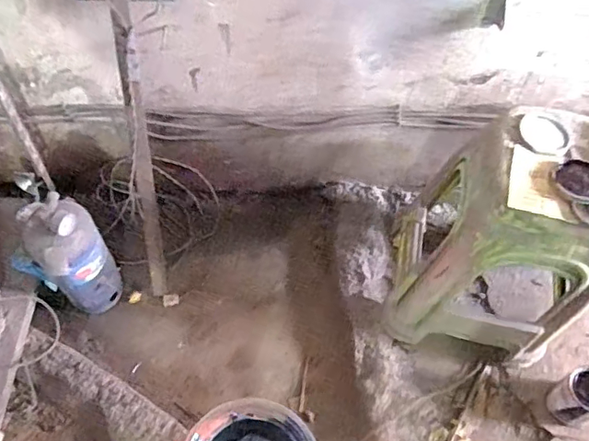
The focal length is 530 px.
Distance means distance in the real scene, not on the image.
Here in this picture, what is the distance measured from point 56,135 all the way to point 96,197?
234 millimetres

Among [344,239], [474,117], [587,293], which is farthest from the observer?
[344,239]

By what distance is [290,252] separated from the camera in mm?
1665

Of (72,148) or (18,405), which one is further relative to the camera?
(72,148)

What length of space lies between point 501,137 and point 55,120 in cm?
111.2

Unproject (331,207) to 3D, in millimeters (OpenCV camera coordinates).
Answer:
(106, -33, 1648)

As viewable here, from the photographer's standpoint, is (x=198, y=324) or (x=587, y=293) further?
(x=198, y=324)

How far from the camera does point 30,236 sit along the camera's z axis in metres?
1.120

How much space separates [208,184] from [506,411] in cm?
102.8

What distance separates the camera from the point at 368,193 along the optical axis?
159.9cm

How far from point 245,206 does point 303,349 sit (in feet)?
1.641

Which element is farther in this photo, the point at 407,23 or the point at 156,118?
the point at 156,118

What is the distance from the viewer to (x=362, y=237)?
1.591 m

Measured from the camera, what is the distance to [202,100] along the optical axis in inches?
54.07

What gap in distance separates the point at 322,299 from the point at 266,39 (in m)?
0.696

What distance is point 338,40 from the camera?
1.243 m

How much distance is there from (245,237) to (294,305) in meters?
0.325

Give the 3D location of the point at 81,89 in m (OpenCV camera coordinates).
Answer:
(-0.547, -0.329, 1.333)

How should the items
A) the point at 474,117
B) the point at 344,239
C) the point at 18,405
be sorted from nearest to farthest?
the point at 18,405 → the point at 474,117 → the point at 344,239

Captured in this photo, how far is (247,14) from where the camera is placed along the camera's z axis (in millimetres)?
1172

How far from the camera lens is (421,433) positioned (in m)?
1.273

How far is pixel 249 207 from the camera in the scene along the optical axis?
1.672m

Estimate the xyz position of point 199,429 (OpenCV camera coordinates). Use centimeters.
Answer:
(-6.6, 14.5, 34.6)
